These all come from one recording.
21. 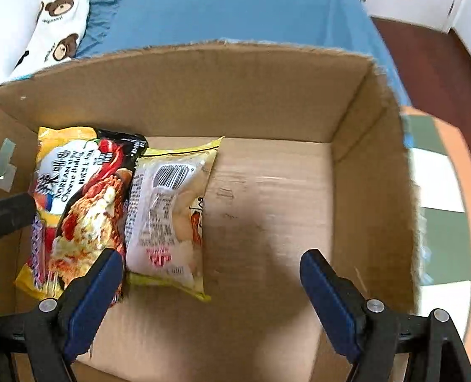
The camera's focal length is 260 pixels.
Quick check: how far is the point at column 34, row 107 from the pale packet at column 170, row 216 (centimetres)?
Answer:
17.8 cm
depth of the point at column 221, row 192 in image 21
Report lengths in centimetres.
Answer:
The camera is 22.3 cm from the point at column 221, row 192 in image 21.
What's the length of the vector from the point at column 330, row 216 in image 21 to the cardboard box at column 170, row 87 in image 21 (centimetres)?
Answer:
~16.6 cm
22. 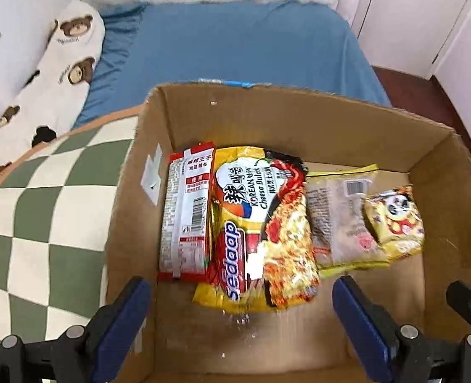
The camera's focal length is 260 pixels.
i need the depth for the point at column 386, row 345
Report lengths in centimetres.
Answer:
6.0 cm, roughly.
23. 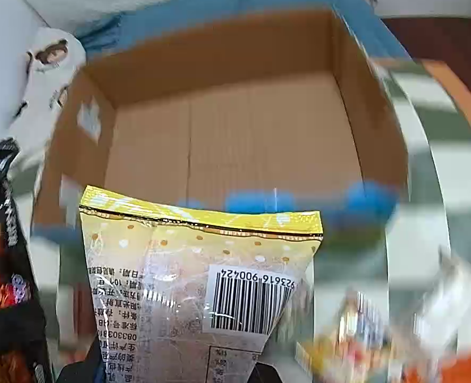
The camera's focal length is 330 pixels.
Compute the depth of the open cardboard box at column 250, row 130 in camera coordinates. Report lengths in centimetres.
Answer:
Maybe 42.0 cm.
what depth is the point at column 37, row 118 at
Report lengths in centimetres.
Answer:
Approximately 120.5 cm.
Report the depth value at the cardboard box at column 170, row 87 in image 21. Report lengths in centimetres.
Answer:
That's 17.9 cm.
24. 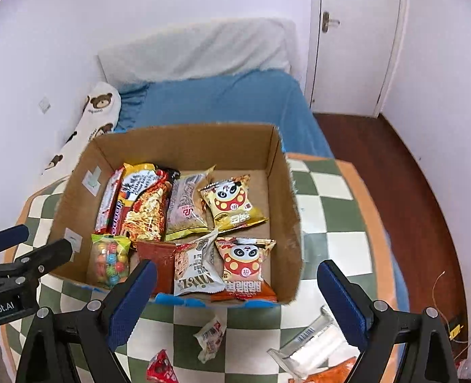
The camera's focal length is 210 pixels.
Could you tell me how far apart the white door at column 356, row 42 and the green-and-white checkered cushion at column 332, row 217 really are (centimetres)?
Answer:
Estimated: 197.4 cm.
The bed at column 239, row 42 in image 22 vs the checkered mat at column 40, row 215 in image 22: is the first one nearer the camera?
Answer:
No
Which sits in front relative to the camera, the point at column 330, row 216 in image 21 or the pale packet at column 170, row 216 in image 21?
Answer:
The pale packet at column 170, row 216 in image 21, I think.
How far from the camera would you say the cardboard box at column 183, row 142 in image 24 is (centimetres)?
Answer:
Close to 36.8 cm.
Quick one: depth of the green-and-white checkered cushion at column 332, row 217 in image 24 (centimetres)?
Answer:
Roughly 35.9 cm.
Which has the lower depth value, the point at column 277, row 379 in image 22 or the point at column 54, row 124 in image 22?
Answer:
It's the point at column 277, row 379 in image 22.
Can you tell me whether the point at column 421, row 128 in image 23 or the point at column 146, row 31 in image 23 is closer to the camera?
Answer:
The point at column 421, row 128 in image 23 is closer.
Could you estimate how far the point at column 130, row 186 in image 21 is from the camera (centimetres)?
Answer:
Depth: 20.2 cm.
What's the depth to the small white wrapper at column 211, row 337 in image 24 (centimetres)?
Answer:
Looks like 24.4 cm.
